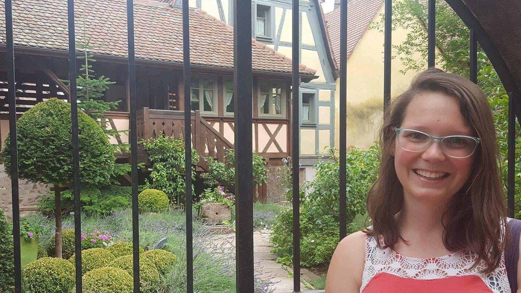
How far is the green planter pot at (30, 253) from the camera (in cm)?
572.7
